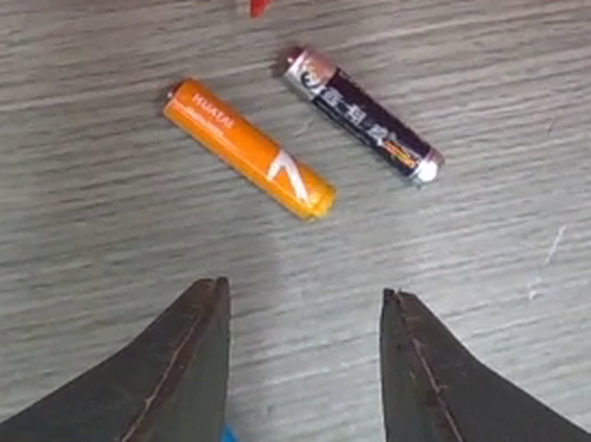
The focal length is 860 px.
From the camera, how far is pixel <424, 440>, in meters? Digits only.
0.088
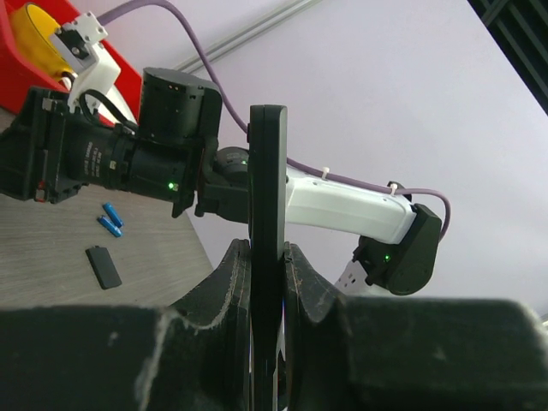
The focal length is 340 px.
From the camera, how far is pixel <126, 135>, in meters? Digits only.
0.303
